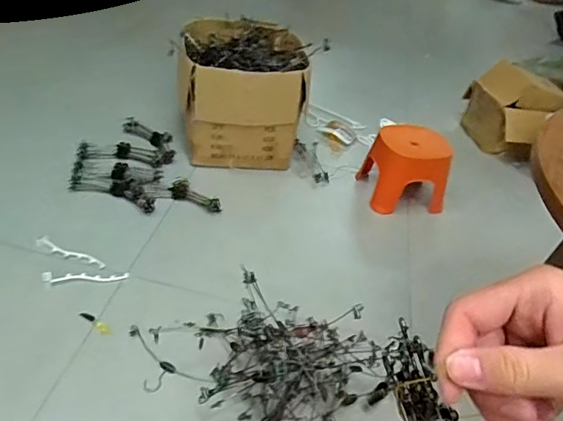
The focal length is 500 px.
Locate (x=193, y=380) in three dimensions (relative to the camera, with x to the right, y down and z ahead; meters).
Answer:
(-0.192, 0.371, 1.100)

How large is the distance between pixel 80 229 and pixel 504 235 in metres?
1.274

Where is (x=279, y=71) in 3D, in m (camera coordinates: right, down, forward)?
(-0.006, -0.443, 1.605)

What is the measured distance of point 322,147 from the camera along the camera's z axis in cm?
198.2

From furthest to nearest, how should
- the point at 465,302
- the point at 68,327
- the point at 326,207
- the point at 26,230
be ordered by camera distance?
1. the point at 326,207
2. the point at 26,230
3. the point at 68,327
4. the point at 465,302

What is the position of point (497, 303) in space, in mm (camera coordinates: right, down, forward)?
(112, 48, 261)

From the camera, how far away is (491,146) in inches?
80.58

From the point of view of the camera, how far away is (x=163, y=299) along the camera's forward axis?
125.9 cm

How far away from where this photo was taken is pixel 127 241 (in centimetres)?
142.5

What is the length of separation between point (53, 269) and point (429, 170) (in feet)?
3.809

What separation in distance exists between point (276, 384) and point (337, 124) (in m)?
1.255

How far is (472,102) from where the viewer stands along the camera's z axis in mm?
2156

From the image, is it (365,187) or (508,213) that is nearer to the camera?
(508,213)

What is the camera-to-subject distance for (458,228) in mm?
1639

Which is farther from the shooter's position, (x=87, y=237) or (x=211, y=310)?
(x=87, y=237)

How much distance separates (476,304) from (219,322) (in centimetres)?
105.3

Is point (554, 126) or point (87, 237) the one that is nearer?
point (554, 126)

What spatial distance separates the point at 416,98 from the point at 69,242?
1819 mm

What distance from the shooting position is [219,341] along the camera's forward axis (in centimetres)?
117.6

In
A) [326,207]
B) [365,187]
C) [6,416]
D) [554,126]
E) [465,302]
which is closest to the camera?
[465,302]

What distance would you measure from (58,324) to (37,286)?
13.2 cm

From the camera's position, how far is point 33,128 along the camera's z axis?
1901mm

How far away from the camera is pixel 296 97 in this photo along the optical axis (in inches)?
64.98
